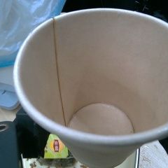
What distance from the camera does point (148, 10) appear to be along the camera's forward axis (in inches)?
73.01

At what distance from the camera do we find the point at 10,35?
0.221 meters

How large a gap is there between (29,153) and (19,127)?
15 millimetres

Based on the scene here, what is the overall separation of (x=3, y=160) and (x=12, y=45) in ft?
0.704

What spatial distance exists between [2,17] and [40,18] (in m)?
0.051

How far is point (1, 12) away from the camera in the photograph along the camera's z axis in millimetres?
198

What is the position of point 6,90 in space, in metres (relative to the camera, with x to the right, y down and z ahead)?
(-0.178, 0.014, 0.352)

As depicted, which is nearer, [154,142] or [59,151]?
[59,151]

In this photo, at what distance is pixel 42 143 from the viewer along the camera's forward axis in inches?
3.03

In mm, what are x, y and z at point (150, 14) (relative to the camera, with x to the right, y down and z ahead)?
(845, -890, 1916)

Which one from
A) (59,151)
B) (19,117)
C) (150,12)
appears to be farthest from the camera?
(150,12)

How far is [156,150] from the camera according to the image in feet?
0.867

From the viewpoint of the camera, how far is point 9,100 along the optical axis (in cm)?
33.3

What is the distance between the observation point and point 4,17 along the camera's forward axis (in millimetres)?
205

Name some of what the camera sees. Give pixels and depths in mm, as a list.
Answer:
- small yellow-green packet (57, 147): 169 mm

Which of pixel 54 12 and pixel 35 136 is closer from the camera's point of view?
pixel 35 136

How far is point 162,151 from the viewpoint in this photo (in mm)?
261

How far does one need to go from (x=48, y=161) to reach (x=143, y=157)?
0.173 metres
